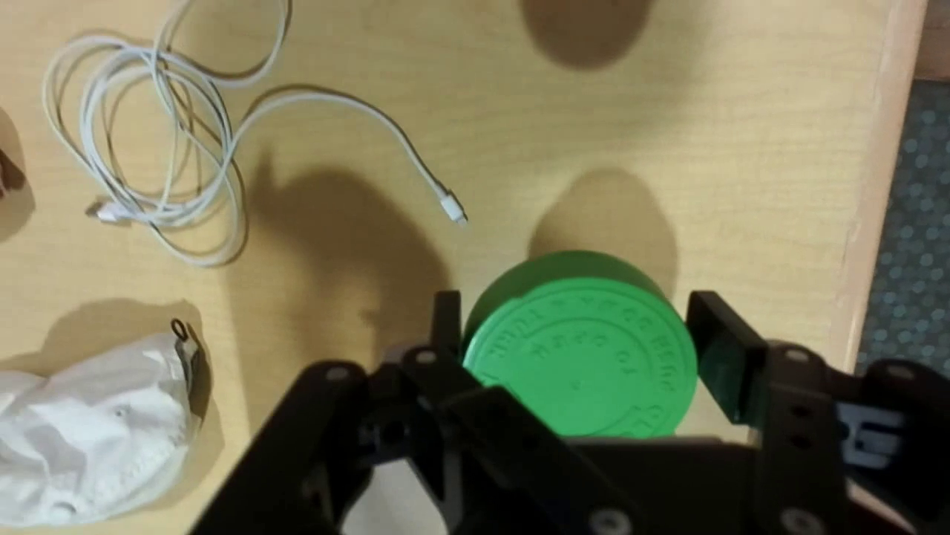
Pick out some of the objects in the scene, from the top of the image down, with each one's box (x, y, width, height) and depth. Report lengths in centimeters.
white charging cable: [42, 0, 425, 267], 37.1 cm
white plastic bag: [0, 322, 200, 205], 36.8 cm

